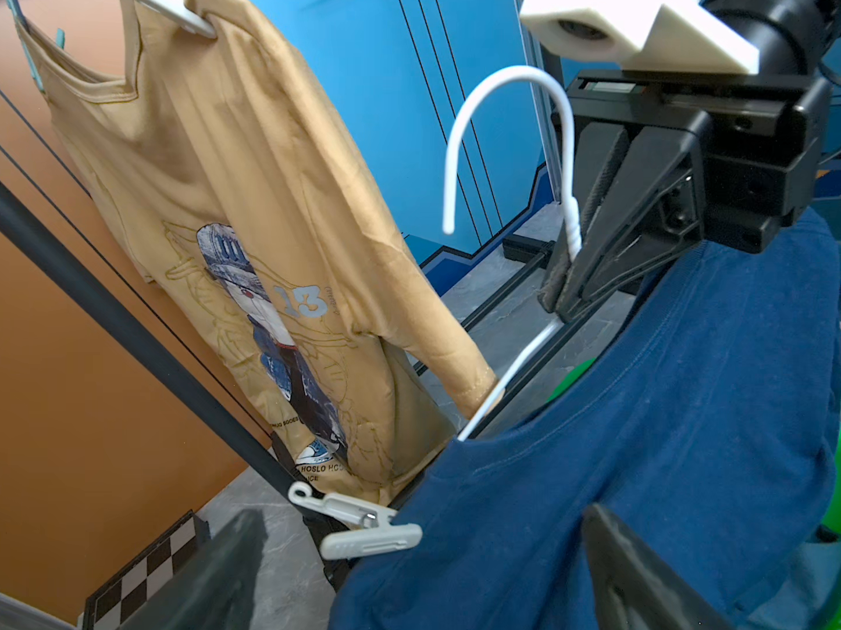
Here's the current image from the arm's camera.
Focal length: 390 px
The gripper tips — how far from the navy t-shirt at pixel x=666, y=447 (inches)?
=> 7.2
